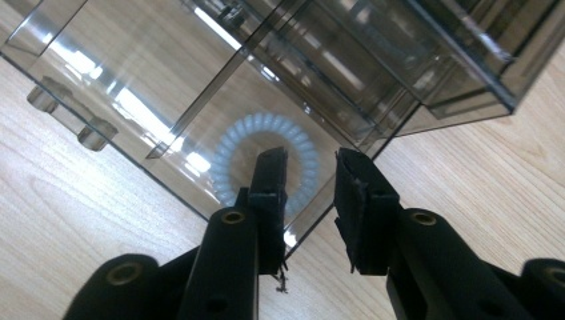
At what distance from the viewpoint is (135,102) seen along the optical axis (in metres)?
0.165

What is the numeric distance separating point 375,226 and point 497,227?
0.182 metres

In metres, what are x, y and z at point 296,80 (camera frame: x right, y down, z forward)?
(0.009, -0.049, 0.180)

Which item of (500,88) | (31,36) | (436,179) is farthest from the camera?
(436,179)

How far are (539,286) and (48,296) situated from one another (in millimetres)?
207

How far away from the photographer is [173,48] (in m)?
0.168

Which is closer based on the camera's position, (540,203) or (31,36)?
(31,36)

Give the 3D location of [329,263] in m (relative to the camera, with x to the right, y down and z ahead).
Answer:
(0.030, 0.065, 0.182)

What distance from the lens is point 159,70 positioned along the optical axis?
0.167 metres

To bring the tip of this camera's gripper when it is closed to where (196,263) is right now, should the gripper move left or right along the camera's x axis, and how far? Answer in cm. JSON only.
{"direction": "left", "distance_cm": 2.6}

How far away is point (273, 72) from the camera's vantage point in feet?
0.584

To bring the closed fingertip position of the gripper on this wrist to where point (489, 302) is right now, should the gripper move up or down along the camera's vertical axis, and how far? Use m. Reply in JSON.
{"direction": "down", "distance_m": 0.017}

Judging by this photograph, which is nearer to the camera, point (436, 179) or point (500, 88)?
point (500, 88)

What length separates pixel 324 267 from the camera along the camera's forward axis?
0.181 m

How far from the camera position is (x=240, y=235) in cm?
6.6

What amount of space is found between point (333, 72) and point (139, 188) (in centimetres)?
13.6

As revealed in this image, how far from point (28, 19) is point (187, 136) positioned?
0.335 ft

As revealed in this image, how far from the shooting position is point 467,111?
0.097 meters

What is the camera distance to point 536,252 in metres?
0.207

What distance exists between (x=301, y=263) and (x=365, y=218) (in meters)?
0.115

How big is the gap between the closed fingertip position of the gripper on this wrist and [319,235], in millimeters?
81

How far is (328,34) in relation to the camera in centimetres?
18.3

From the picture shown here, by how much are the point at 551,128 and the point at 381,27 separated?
20.3 cm

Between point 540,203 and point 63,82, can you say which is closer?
point 63,82

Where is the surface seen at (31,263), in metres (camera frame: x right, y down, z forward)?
(-0.134, 0.056, 0.154)

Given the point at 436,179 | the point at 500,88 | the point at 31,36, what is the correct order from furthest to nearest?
1. the point at 436,179
2. the point at 31,36
3. the point at 500,88

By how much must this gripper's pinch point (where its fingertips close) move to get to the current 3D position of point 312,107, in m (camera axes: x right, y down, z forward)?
(0.010, -0.039, 0.069)
